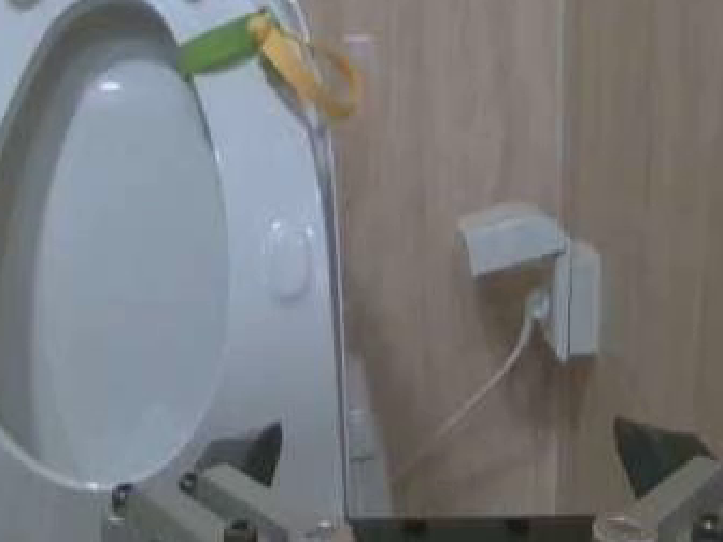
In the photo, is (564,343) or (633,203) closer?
(633,203)

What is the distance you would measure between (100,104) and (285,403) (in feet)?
0.859

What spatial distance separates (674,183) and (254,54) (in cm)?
36.9

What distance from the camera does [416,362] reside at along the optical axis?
92.5 centimetres

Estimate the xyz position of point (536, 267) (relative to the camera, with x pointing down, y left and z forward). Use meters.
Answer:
(-0.003, -0.228, 0.895)

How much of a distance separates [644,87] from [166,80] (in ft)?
1.451

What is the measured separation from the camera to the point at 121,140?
626 millimetres

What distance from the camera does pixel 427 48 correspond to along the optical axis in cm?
88.2

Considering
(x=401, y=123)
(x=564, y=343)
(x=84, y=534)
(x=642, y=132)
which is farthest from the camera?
(x=401, y=123)

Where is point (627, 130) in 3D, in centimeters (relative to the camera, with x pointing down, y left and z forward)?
(-10.8, -27.1, 68.8)

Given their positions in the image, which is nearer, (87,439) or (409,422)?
(87,439)

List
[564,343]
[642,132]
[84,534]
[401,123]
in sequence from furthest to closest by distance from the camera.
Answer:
[401,123] → [564,343] → [642,132] → [84,534]

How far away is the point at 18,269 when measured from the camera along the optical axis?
624 millimetres

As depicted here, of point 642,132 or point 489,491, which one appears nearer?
point 642,132

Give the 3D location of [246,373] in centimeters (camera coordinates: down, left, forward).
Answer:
(5.8, 8.8, 54.8)

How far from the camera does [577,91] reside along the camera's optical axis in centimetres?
83.4

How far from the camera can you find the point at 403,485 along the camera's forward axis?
3.046ft

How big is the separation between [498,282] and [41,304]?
1.769 ft

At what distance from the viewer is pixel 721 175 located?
0.512 m

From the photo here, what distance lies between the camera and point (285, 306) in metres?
0.547

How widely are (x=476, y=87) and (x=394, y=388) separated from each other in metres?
0.315

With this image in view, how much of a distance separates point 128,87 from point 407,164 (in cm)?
38.1

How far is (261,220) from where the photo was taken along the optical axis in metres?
0.557
